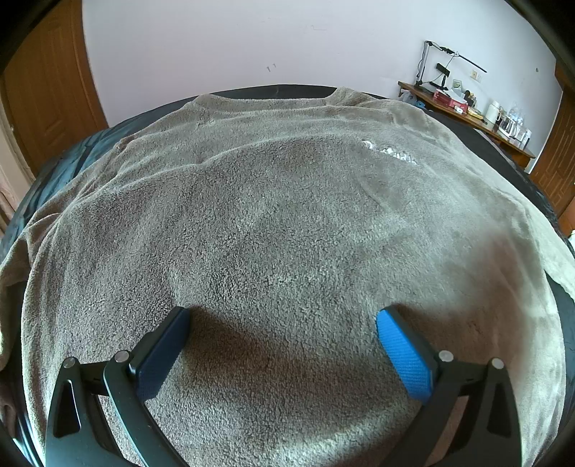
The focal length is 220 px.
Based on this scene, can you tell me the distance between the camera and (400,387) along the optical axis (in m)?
0.087

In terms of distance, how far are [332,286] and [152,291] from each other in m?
0.103

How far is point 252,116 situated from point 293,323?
205 millimetres

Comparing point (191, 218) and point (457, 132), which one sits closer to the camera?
point (191, 218)

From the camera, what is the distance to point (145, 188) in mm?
144

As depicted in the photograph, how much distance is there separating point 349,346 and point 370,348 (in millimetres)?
11

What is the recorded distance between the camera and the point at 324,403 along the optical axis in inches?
3.36

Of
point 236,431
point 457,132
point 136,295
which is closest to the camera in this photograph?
point 236,431

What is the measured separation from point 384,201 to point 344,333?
9.9 cm

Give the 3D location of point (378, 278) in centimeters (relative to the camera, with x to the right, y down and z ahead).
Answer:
(5.3, 1.9, 12.0)

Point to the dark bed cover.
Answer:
(86,157)

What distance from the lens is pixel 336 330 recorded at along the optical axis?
0.105 m

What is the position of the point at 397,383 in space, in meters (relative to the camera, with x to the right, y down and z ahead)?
(0.057, 0.071, 0.088)

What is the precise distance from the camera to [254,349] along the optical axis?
9.9 centimetres

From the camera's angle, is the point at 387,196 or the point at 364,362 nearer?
the point at 364,362

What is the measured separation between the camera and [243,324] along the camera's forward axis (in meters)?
0.105

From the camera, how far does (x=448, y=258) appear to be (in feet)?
0.417

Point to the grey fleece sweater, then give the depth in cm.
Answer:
[288,215], 14.0 cm

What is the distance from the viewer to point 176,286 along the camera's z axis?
0.114 meters
